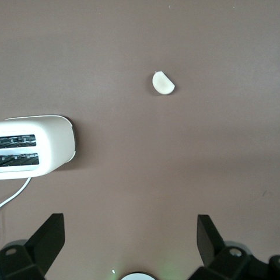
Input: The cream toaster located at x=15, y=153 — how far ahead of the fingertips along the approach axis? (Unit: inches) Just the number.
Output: 13.5
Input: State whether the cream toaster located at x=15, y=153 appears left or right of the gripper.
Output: left
